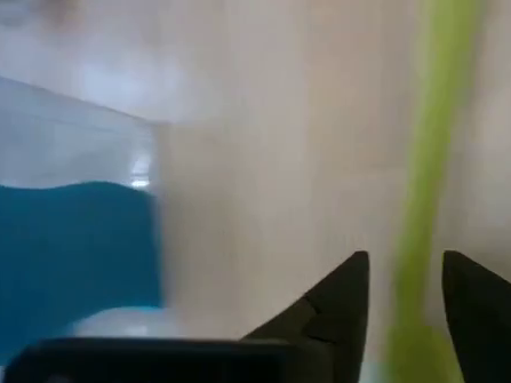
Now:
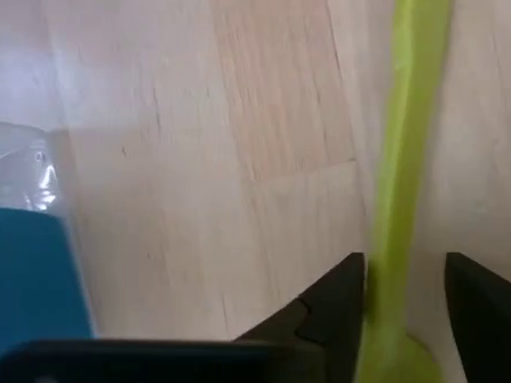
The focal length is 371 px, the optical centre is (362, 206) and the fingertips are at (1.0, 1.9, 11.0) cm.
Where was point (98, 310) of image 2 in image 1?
[174, 288]
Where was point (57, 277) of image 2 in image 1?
[145, 252]
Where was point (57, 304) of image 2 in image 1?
[142, 277]
